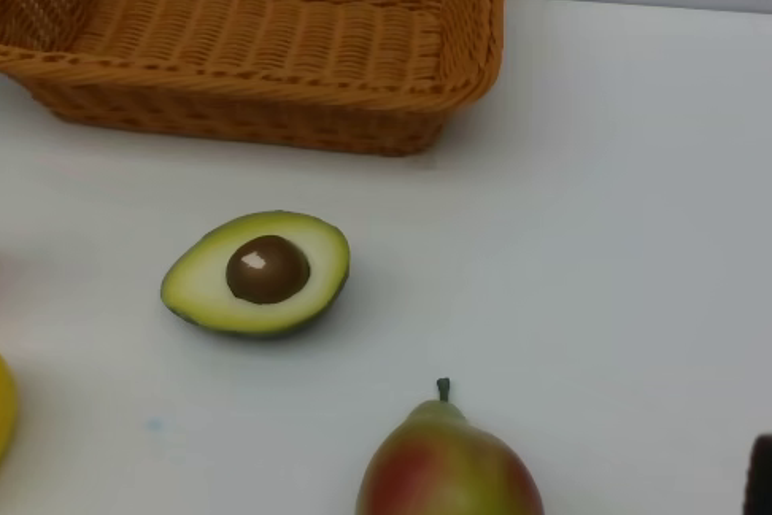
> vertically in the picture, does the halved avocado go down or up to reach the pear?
Down
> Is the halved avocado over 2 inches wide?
Yep
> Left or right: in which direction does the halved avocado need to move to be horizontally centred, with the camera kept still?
Right
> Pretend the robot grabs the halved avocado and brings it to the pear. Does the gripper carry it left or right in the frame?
Right
